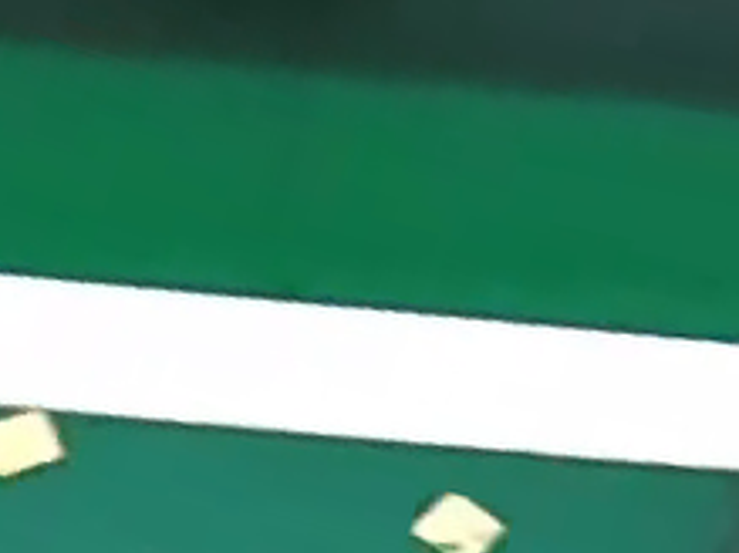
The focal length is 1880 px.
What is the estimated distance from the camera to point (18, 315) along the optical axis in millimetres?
478

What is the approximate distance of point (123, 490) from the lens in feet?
1.482

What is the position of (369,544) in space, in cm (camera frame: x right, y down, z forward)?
(0.0, 6.3, 44.9)

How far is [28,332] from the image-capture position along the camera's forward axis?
18.71 inches

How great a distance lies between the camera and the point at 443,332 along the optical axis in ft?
1.603

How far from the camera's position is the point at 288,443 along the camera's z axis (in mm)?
466

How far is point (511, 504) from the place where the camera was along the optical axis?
0.455 metres

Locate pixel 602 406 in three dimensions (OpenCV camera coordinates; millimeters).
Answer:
(58, 32, 470)

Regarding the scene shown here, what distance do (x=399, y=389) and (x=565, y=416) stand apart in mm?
42

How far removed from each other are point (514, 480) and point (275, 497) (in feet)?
0.190

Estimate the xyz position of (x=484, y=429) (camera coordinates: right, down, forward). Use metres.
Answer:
(0.028, 0.038, 0.468)

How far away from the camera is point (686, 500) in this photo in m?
0.450

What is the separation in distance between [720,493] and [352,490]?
0.286ft

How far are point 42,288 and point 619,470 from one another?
153 mm

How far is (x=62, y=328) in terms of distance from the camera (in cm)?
47.7

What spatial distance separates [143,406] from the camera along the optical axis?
1.532 feet

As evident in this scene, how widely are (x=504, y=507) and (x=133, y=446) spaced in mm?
91
